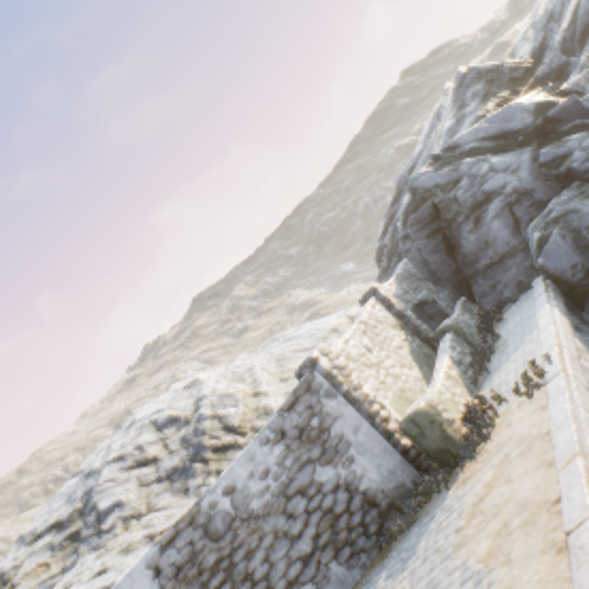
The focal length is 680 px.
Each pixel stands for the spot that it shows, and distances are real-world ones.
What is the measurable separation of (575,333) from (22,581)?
16.1 meters

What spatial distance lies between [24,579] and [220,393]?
24.7ft

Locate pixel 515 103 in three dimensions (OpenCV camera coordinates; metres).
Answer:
(7.02, -6.27, 21.75)

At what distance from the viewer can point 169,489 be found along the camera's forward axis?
20.3 m

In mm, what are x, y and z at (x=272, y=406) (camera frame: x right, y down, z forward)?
(-780, 3116, 21497)

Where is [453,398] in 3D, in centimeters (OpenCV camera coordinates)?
(325, 198, 1534)

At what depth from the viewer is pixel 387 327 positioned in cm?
1858

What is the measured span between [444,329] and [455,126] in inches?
426

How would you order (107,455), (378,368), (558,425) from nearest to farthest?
(558,425), (378,368), (107,455)

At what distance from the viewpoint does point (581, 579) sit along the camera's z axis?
23.5 ft

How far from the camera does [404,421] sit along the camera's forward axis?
45.0ft

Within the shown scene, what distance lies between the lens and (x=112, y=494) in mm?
21157

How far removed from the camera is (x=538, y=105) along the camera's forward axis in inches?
833

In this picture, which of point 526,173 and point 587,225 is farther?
point 526,173

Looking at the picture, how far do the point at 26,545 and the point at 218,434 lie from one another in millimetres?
7850

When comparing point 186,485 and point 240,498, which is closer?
point 240,498

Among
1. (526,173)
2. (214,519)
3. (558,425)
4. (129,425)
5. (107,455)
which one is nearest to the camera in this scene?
(558,425)

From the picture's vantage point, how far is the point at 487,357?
18136 mm

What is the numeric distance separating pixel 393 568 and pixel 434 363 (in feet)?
24.4

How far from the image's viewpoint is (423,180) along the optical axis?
2281 centimetres

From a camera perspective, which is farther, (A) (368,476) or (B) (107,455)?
(B) (107,455)

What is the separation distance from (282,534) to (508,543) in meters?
5.14

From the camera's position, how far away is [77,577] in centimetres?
1633
